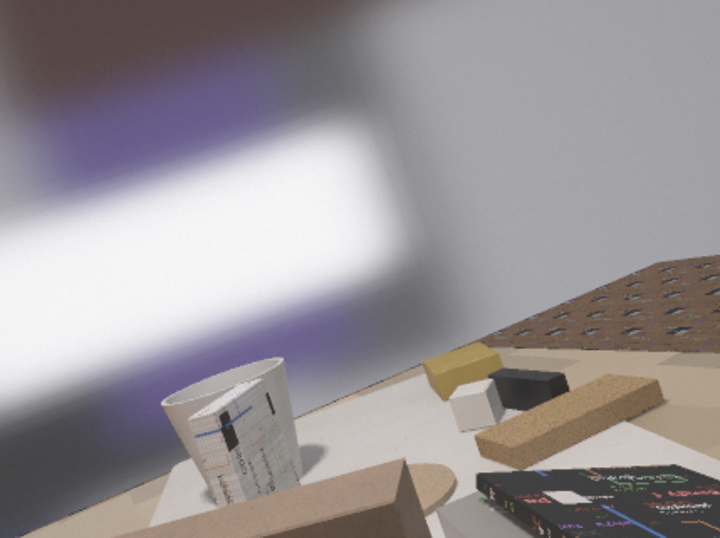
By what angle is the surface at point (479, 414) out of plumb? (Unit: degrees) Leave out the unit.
0
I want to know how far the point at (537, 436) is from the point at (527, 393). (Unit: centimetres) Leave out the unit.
9
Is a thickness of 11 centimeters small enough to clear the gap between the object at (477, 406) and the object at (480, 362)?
Nope
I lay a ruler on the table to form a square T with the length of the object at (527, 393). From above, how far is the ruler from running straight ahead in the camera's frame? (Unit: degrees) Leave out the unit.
67
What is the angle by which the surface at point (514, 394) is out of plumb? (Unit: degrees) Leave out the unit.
0
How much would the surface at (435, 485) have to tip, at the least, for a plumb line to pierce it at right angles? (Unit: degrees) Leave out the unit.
0
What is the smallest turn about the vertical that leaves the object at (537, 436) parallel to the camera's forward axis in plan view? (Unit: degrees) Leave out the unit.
70
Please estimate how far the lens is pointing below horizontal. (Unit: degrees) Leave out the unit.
3
